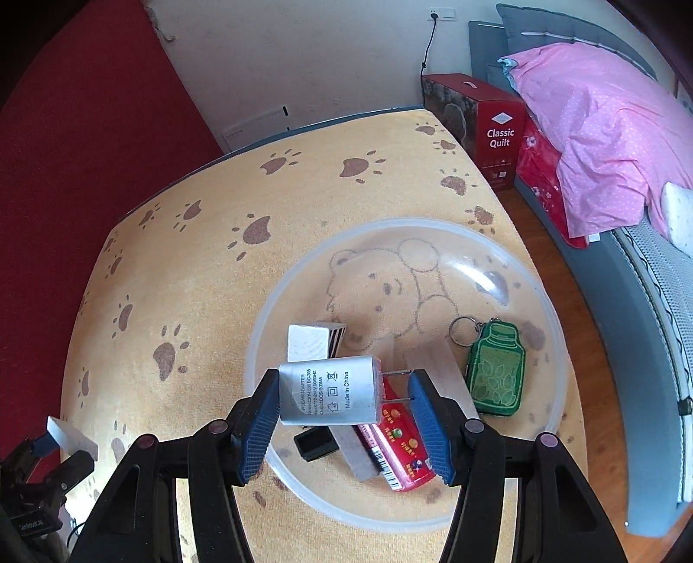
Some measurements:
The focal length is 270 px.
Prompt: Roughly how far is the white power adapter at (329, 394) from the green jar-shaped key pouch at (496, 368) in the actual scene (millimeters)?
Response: 117mm

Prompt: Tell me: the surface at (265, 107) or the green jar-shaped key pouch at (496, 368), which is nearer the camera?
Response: The green jar-shaped key pouch at (496, 368)

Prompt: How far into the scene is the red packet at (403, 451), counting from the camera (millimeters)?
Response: 136mm

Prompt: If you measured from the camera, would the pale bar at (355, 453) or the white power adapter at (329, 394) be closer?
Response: The white power adapter

